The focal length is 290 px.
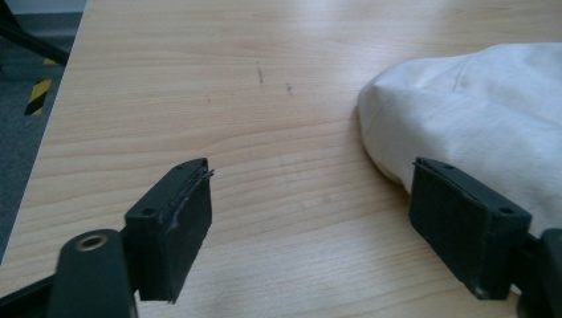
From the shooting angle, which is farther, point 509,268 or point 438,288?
point 438,288

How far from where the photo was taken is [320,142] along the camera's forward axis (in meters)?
0.196

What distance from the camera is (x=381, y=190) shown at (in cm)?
17.6

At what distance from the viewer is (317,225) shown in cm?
15.8

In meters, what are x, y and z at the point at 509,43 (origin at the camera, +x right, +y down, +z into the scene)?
(0.245, -0.123, 0.304)

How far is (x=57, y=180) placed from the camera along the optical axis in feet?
0.529

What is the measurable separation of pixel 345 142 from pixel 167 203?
148mm

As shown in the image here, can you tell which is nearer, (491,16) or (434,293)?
(434,293)

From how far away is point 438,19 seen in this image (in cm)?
32.2

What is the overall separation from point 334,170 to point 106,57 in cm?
20.4

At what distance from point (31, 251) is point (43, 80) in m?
1.243

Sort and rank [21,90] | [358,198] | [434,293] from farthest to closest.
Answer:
[21,90], [358,198], [434,293]

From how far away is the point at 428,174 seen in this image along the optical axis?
8.9cm

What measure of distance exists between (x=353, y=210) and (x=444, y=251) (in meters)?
0.083

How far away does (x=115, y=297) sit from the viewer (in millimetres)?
48

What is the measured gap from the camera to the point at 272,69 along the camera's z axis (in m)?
0.241

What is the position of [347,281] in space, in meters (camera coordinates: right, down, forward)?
(0.034, 0.061, 0.141)

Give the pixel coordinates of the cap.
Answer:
[477, 113]
